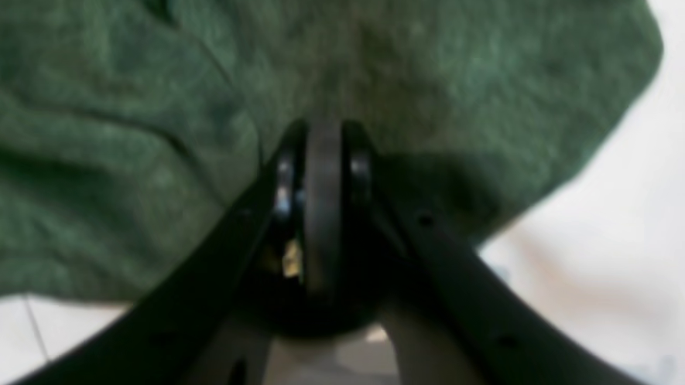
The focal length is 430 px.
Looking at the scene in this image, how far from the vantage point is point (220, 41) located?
0.110 metres

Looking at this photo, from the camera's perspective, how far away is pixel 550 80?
0.104m

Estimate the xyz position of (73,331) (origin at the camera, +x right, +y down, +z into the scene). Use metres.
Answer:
(-0.090, 0.046, 0.140)

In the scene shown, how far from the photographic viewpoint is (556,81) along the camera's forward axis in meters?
0.104

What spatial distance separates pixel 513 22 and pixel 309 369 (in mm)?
111

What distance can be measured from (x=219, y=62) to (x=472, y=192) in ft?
0.244

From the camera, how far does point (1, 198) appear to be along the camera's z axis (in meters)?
0.125

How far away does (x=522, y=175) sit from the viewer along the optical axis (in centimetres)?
10.8

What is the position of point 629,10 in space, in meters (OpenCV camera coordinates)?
(0.071, -0.045, 0.106)

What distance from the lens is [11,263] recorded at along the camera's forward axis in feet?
0.431

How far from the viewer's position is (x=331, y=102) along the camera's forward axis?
0.111 meters

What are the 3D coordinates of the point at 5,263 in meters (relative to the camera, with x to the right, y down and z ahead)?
(-0.107, 0.022, 0.131)

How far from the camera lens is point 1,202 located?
12.5cm

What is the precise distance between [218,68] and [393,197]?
6.0 centimetres

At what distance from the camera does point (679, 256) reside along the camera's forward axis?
12.6 centimetres

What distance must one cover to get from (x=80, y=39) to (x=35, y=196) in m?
0.050

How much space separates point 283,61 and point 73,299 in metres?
0.103

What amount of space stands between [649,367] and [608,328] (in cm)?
2.0
